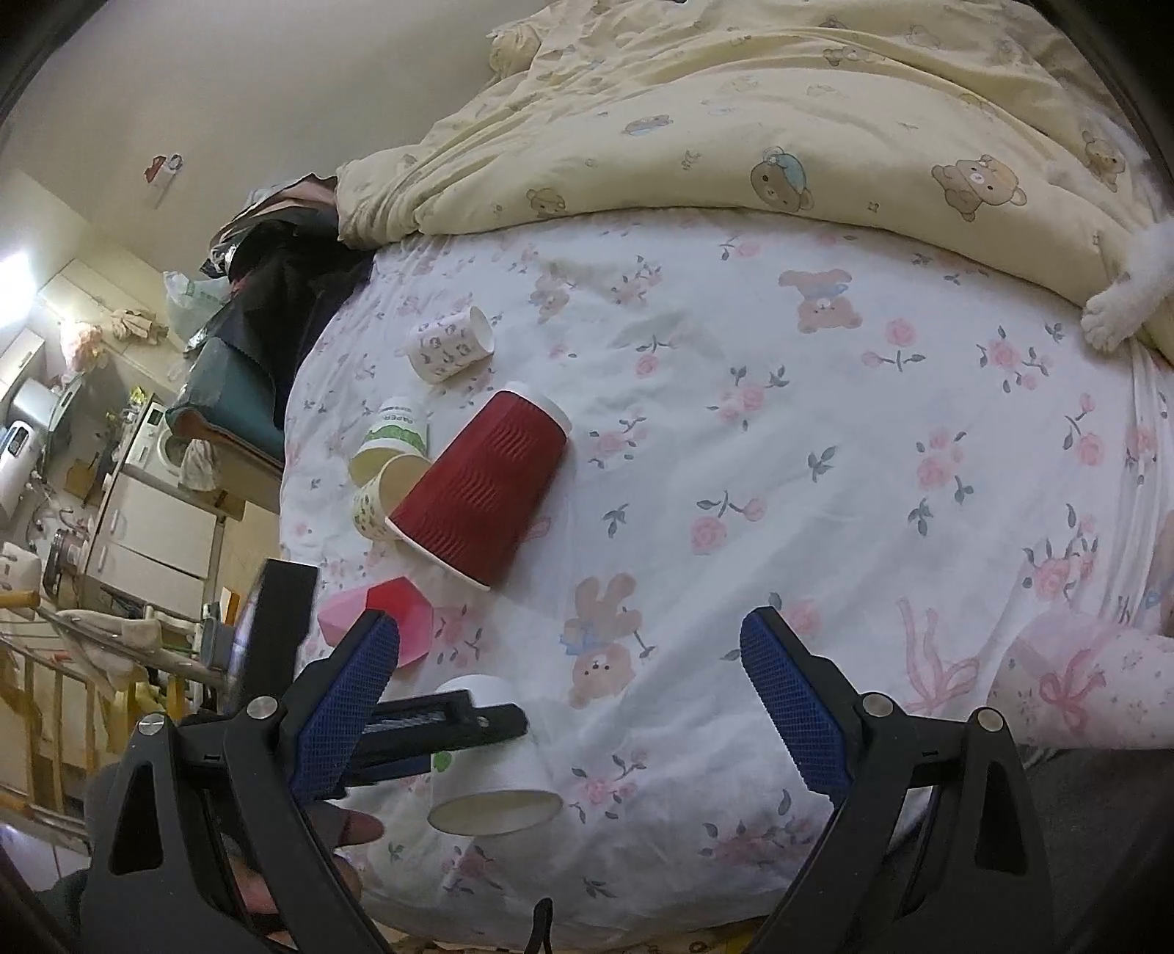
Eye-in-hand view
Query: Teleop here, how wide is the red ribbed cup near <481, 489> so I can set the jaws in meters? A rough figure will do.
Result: From the image, the width of the red ribbed cup near <481, 489> is estimated at 0.08 m.
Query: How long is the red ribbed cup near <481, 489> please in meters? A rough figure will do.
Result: Measured along its longest side, the red ribbed cup near <481, 489> is about 0.12 m.
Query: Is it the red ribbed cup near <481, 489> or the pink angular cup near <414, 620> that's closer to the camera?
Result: Of the red ribbed cup near <481, 489> and the pink angular cup near <414, 620>, the camera is closer to the red ribbed cup.
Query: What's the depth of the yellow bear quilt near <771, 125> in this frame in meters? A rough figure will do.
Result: From the viewpoint of this photo, the yellow bear quilt is 0.25 m away.
